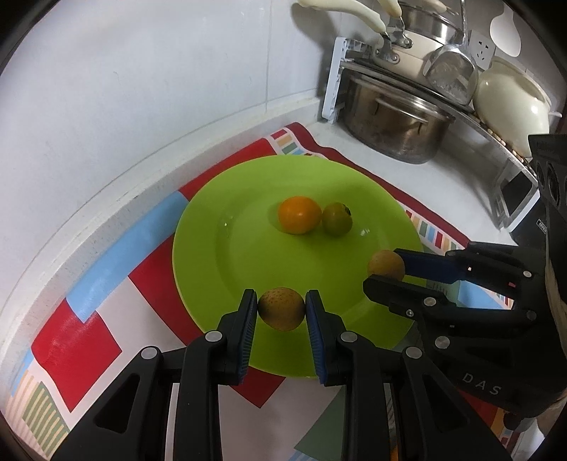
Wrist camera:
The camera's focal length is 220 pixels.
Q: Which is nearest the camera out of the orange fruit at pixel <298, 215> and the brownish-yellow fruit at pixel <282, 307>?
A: The brownish-yellow fruit, by the look of it.
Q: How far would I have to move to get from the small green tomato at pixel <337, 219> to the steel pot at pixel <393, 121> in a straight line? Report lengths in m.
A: Roughly 0.208 m in a straight line.
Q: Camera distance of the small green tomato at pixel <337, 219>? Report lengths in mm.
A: 178 mm from the camera.
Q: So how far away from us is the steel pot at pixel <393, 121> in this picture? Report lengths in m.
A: It's about 0.251 m away.
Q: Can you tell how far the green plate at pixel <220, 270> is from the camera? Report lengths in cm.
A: Its depth is about 16.0 cm.
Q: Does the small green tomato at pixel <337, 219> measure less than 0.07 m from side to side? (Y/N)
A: Y.
